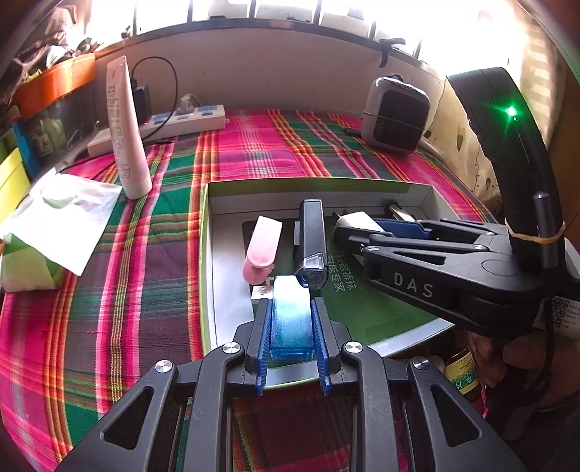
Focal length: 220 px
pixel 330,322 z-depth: 0.095 m
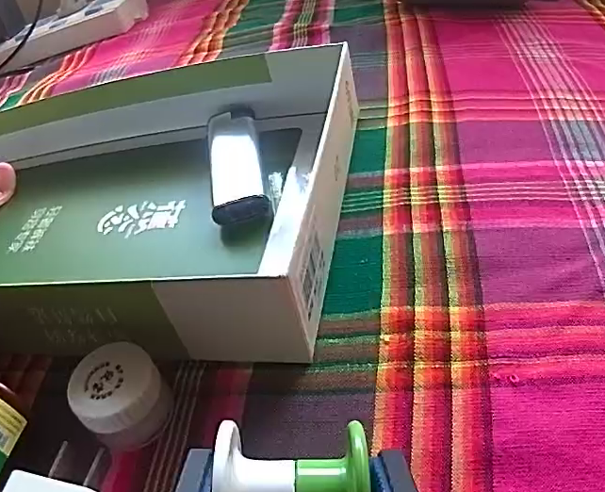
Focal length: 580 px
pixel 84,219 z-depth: 0.249 m
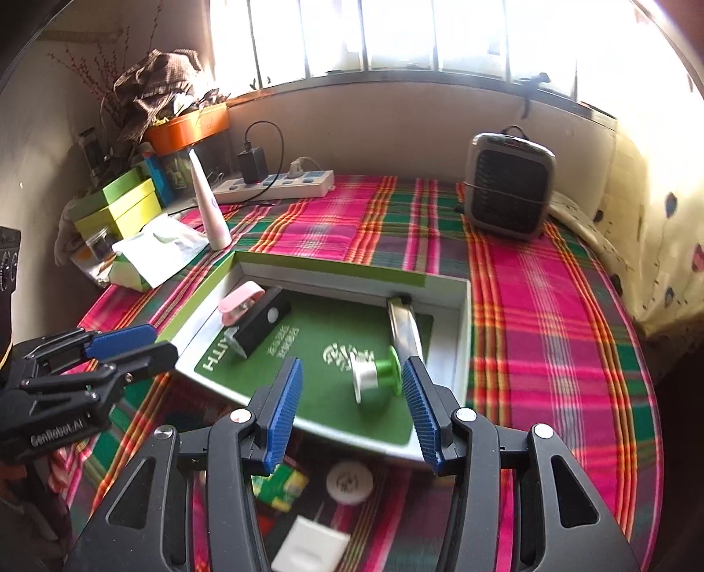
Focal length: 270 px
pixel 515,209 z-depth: 0.284 m
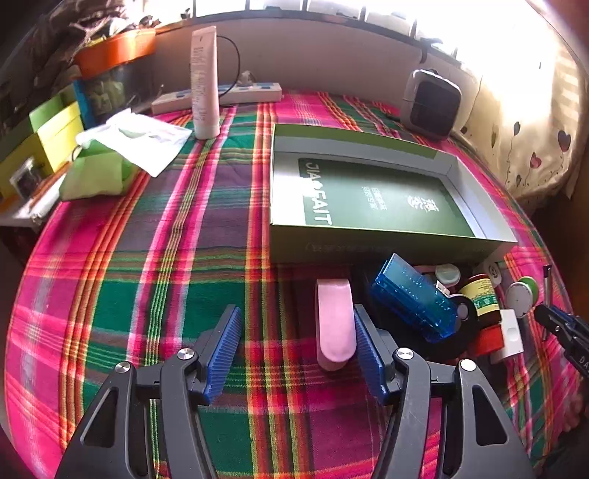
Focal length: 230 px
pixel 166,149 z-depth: 0.213 m
